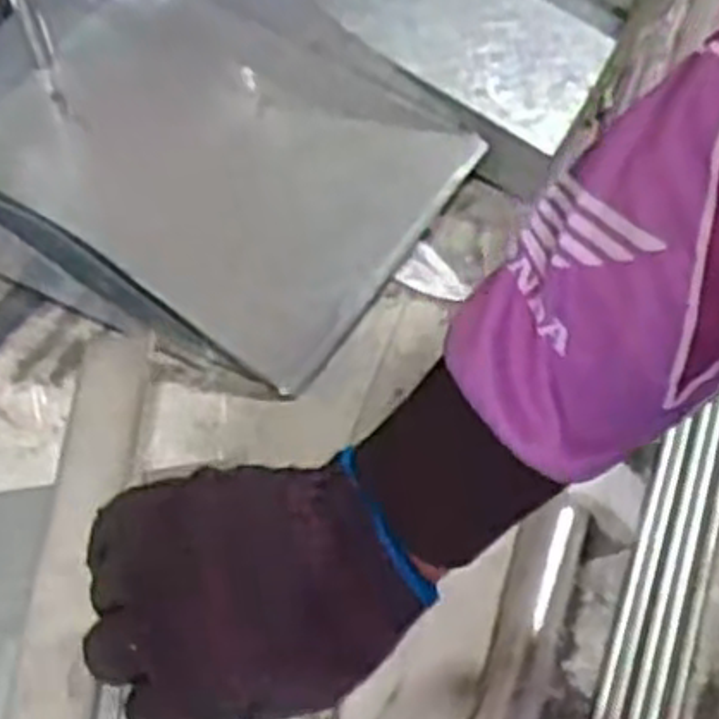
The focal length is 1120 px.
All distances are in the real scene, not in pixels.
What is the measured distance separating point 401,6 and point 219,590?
0.68 metres

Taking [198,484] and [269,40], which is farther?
[269,40]

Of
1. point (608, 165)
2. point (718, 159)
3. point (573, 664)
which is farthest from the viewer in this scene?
point (573, 664)

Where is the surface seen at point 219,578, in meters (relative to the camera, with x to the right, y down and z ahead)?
(-0.050, 0.078, 0.395)

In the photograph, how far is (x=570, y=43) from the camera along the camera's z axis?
37.82 inches

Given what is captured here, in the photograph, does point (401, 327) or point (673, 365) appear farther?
point (401, 327)

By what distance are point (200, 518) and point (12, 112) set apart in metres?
0.50

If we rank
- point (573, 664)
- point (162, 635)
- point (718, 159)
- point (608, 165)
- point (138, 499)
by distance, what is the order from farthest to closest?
point (573, 664) > point (138, 499) > point (162, 635) > point (608, 165) > point (718, 159)

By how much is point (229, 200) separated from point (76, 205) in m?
0.10

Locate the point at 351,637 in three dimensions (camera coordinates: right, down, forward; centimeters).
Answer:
(-0.3, 10.2, 40.3)

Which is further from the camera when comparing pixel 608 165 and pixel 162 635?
pixel 162 635

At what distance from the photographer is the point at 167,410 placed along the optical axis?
27.05 inches

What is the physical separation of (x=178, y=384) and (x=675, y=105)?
0.43 metres

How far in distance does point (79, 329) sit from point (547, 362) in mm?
432

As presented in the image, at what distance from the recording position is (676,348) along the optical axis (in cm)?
35.9

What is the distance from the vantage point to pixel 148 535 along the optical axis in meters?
0.42

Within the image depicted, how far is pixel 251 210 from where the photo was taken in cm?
77.3

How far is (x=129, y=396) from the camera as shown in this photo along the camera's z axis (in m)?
0.57

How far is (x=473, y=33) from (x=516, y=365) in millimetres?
621

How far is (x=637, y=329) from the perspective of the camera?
1.177 feet

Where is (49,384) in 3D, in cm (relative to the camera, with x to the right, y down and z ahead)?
(-19.2, 1.6, 69.3)

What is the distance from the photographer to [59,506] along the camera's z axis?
20.96 inches

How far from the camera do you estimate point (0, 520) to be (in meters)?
0.54
